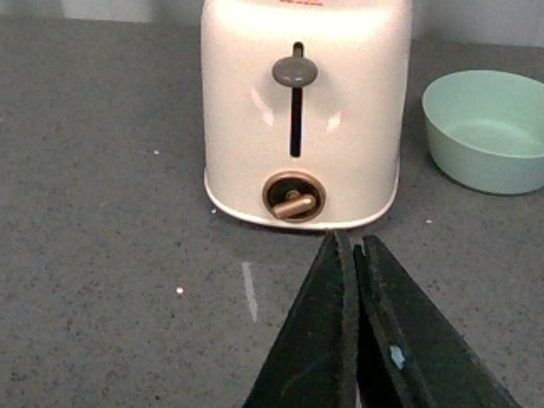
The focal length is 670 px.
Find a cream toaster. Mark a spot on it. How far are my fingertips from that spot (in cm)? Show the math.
Where the fingertips would meet: at (345, 257), depth ≈ 10.2 cm
Cream toaster: at (305, 61), depth ≈ 35.3 cm
Forward = object depth - fingertip depth = 35.3 - 10.2 = 25.1 cm
Right of the fingertips ≈ 0.1 cm
Down from the fingertips ≈ -5.1 cm
Straight-line distance = sqrt(forward^2 + right^2 + down^2) = sqrt(25.1^2 + 0.1^2 + (-5.1)^2) = 25.6 cm
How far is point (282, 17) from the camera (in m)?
0.364
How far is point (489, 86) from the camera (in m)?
0.562
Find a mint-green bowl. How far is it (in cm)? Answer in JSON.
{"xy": [506, 131], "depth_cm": 56.0}
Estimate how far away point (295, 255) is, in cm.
43.5
